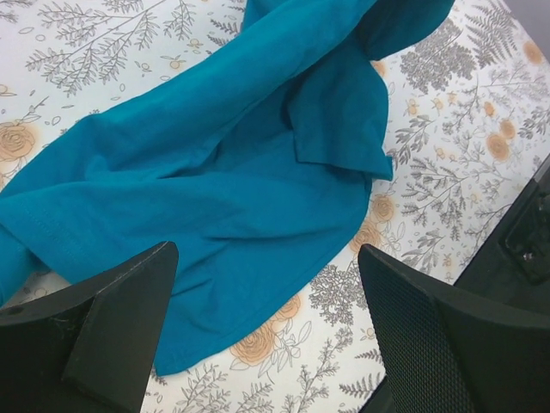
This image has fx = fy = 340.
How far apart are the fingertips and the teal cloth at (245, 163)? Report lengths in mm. About 172 millimeters.
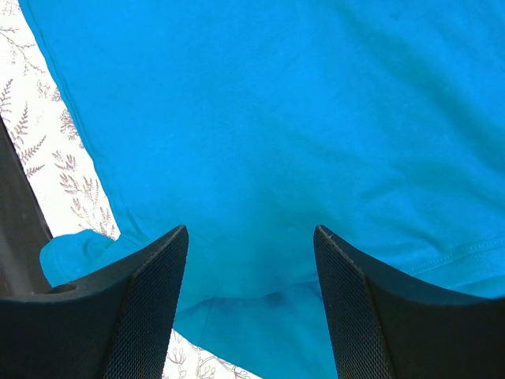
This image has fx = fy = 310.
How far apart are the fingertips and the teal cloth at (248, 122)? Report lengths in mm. About 118 millimeters.
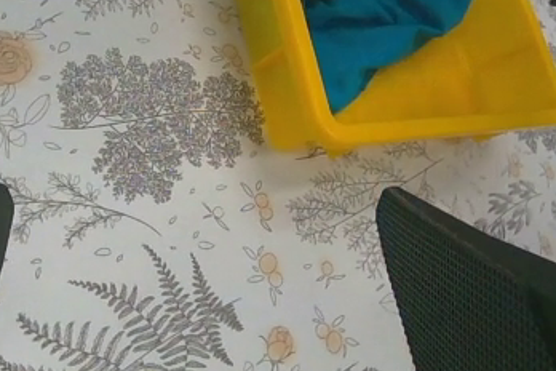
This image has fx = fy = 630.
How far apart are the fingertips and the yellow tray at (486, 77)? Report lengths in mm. About 420 millimeters.
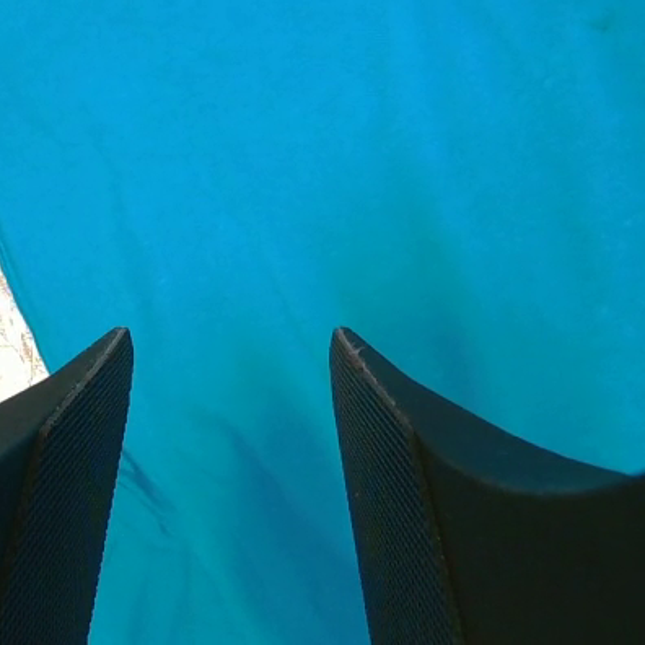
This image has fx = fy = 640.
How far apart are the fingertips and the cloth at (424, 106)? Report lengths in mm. About 136 millimeters.
